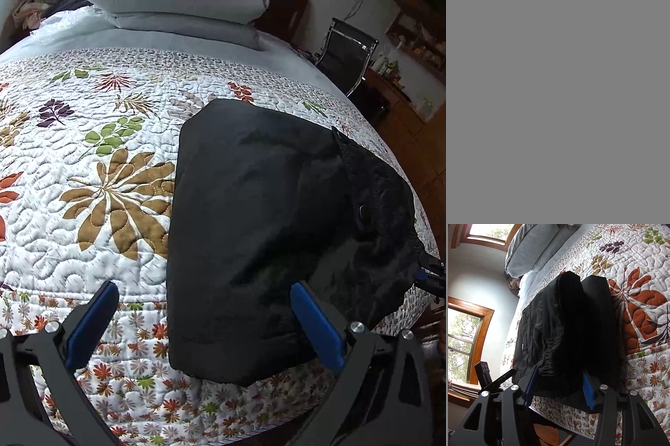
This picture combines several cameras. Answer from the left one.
From the camera, how far is the quilt at pixel 66,205? A rough figure will do. Answer in a sentence. Answer: From where the picture was taken, the quilt at pixel 66,205 is about 168 mm away.
Range to point 324,312? A rough figure will do. Tell me briefly. Answer: The picture puts point 324,312 at a depth of 83 mm.
Tell me the distance from the camera to point 153,352. A rough figure will do. Answer in a sentence. Answer: Seen from the camera, point 153,352 lies at a depth of 142 mm.
Point 91,75 and the quilt at pixel 66,205: distance? A rough figure will do. Answer in a sentence. Answer: Taking depth into account, point 91,75 and the quilt at pixel 66,205 are 342 mm apart.
